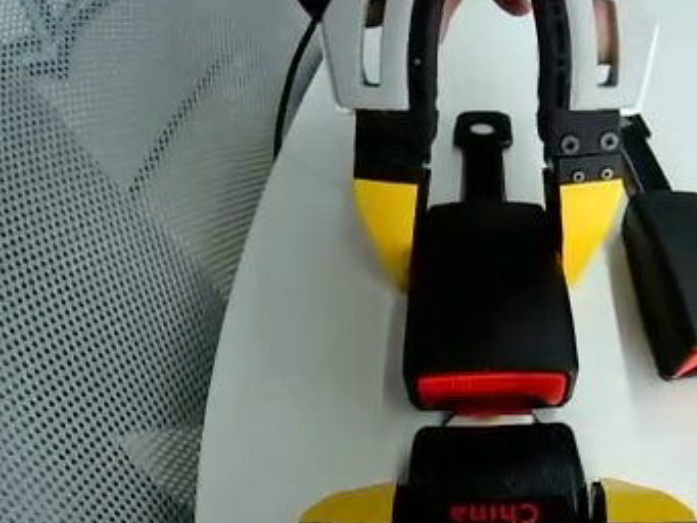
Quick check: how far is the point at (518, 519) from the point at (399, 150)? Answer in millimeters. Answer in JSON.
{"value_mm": 108}
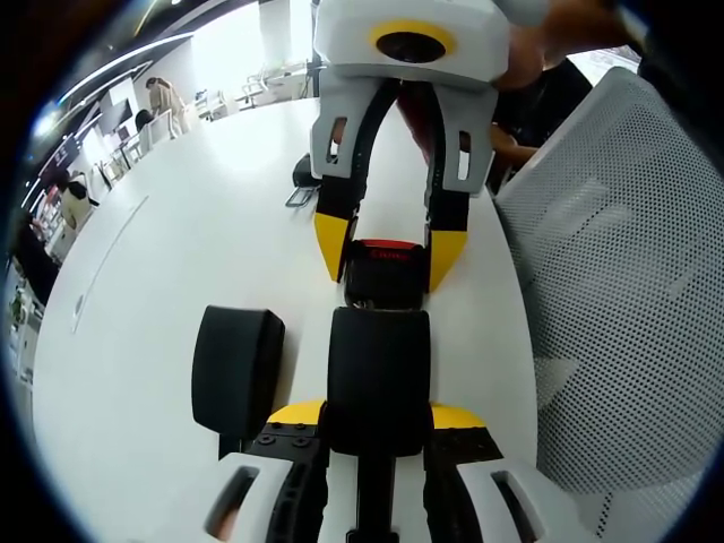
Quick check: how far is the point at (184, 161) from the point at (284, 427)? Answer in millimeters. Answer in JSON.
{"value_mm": 493}
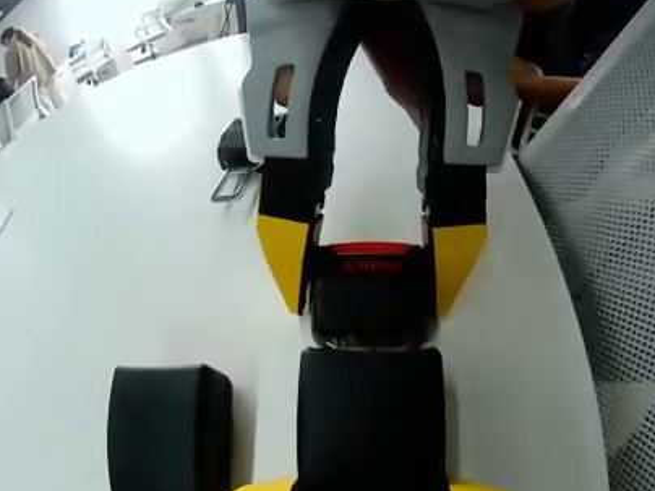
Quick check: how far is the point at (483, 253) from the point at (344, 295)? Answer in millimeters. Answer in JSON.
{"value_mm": 82}
